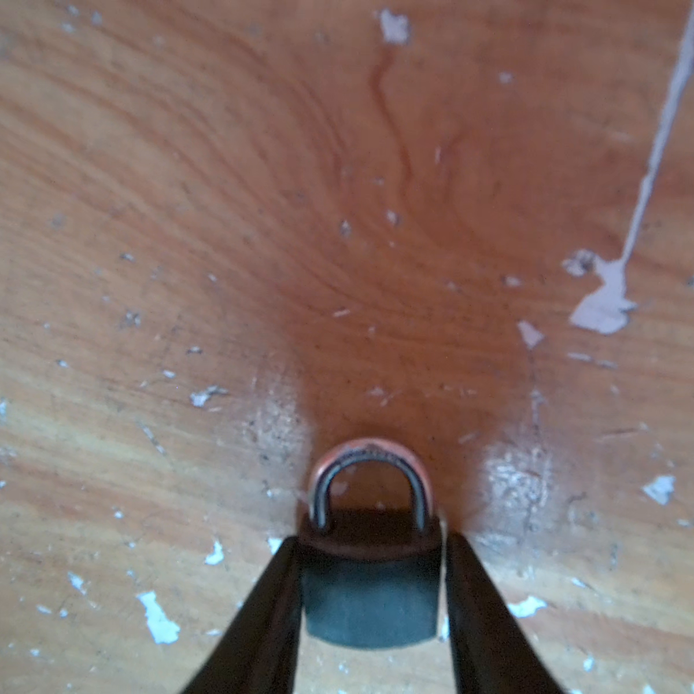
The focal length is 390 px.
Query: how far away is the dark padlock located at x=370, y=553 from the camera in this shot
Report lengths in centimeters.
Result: About 8.5 cm.
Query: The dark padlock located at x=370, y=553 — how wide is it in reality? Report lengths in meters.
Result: Just about 0.032 m.
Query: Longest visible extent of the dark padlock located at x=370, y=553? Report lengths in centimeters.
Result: 4.6 cm, roughly.
